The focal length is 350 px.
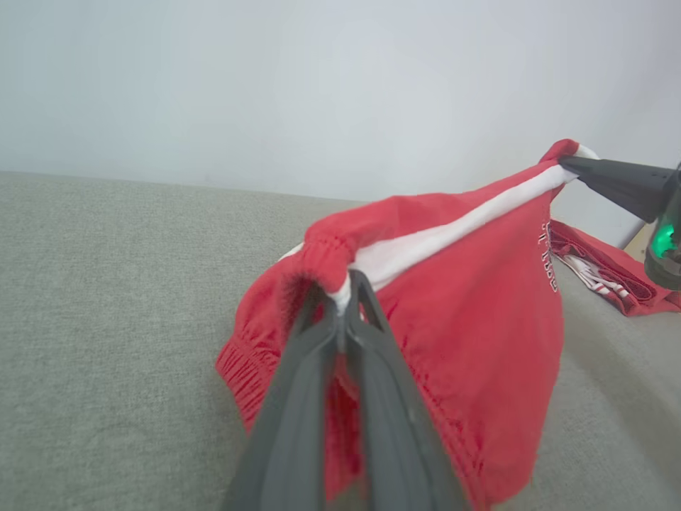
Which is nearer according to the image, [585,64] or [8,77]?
[8,77]

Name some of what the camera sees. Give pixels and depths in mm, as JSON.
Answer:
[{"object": "wall", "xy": [226, 84], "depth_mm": 458}]

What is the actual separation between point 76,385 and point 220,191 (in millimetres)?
246

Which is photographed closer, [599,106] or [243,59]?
[243,59]

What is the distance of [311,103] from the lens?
51.8 centimetres

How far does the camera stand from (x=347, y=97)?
0.537 metres

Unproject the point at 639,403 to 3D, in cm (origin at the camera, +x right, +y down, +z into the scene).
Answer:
(23.9, 11.8, 26.7)

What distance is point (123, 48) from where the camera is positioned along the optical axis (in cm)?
39.0

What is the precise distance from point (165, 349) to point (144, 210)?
0.490 feet

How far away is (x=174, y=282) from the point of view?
210 mm

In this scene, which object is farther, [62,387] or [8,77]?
[8,77]

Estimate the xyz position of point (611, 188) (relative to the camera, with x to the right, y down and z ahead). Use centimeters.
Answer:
(20.4, -5.1, 26.2)

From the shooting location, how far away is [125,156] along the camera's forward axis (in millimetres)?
453

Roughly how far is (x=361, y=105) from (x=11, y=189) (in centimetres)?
45.8

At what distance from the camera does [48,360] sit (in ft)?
0.483

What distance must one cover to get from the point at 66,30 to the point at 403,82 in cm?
45.2

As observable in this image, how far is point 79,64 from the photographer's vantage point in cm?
38.0

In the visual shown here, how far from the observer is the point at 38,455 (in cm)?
11.8
